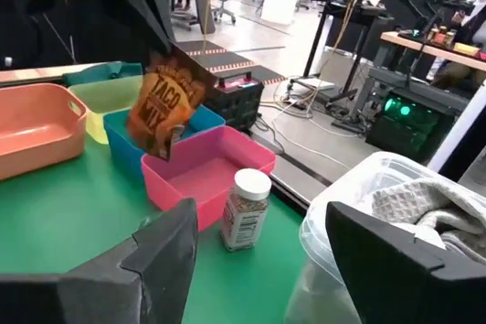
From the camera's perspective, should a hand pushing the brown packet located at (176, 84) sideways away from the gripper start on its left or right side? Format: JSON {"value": "right"}
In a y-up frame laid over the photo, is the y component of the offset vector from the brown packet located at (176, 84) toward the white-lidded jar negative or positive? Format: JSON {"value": "negative"}
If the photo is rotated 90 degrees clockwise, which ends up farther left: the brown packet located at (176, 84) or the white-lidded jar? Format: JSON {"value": "the white-lidded jar"}
